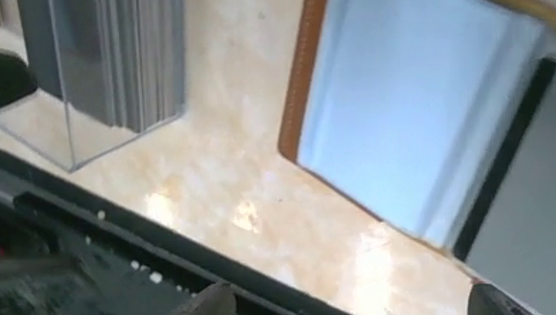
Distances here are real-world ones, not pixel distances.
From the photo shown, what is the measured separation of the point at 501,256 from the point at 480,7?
0.282ft

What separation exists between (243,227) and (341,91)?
112mm

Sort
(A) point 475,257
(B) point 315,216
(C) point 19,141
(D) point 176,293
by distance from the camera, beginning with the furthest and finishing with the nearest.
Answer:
1. (C) point 19,141
2. (D) point 176,293
3. (B) point 315,216
4. (A) point 475,257

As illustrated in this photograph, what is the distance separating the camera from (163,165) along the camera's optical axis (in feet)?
1.10

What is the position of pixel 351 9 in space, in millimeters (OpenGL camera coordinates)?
(26, 50, -213)

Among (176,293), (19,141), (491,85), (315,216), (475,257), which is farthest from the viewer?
(19,141)

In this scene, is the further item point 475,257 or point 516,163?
point 475,257

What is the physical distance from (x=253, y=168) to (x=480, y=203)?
118 millimetres

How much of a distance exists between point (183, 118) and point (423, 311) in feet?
0.48

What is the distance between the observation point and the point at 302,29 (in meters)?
0.24

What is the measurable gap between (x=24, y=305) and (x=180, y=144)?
188 millimetres

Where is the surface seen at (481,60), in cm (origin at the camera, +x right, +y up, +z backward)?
(6.4, 3.1, -18.9)

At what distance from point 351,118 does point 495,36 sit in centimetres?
6.6

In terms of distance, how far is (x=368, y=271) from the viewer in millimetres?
271

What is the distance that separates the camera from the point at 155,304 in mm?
401

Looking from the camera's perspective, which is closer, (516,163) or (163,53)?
(516,163)

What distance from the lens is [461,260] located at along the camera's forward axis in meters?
0.22

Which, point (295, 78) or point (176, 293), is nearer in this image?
point (295, 78)

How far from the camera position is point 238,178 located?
0.992ft

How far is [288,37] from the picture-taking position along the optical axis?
0.25 meters

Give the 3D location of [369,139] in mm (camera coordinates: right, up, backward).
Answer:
(35, 7, -231)

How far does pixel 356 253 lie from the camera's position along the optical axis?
0.27 metres

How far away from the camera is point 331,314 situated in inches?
11.94
